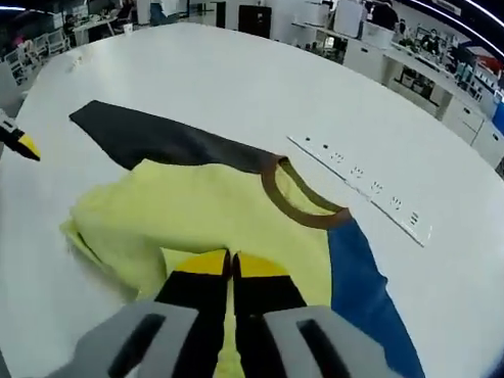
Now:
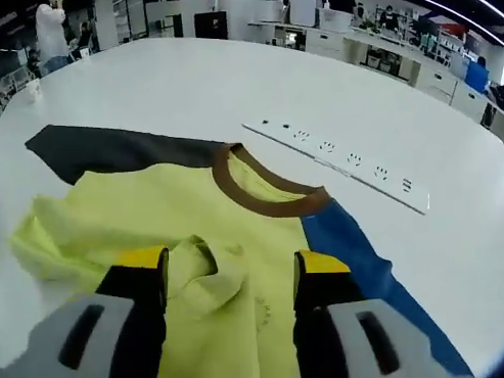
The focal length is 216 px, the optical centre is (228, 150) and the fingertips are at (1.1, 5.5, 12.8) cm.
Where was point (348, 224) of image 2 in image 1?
[360, 241]
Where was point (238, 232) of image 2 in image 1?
[279, 235]
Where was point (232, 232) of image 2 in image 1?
[274, 234]
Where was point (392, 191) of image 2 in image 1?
[401, 221]
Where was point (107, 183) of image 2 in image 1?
[166, 175]
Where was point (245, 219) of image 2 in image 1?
[285, 225]
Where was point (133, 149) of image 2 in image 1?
[187, 144]
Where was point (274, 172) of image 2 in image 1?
[312, 188]
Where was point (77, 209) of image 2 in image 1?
[134, 197]
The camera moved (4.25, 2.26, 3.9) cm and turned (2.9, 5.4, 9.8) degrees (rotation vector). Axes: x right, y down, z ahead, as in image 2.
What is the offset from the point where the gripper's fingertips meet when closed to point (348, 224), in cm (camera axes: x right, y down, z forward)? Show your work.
Match in image 1: (360, 241)
Lens distortion: too large to triangulate
Depth by eye ~ 17.6 cm
Right of the camera ~ 11.5 cm
Down from the camera ~ 7.1 cm
From the fingertips = (right, down, depth) - fingertips = (11.5, 7.1, 17.6) - (1.1, 5.5, 12.8) = (10.4, 1.6, 4.8) cm
If I closed now, would that point be between the fingertips? no
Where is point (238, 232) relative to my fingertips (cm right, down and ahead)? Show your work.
Match in image 1: (279, 235)
Lens distortion: too large to triangulate
Depth by eye ~ 18.3 cm
Right of the camera ~ 0.9 cm
Down from the camera ~ 7.3 cm
From the fingertips = (right, down, depth) - fingertips = (0.9, 7.3, 18.3) - (1.1, 5.5, 12.8) = (-0.2, 1.8, 5.5) cm
If I closed now, would that point be between the fingertips? no
